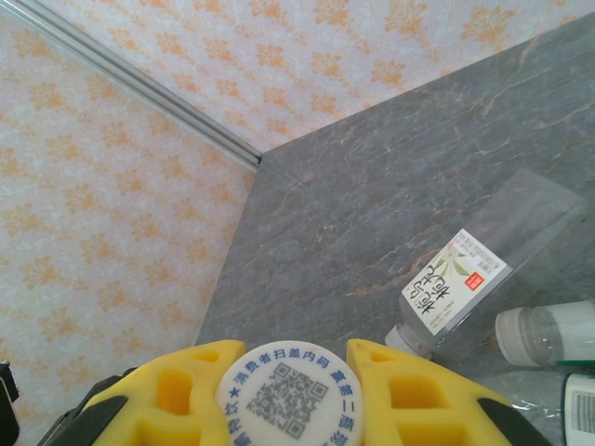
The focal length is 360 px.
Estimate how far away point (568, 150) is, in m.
0.328
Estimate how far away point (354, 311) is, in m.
0.431
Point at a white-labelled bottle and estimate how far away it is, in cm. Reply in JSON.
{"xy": [540, 336], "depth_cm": 24.2}
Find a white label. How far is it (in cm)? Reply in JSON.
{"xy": [466, 269], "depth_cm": 29.5}
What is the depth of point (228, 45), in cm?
58.6
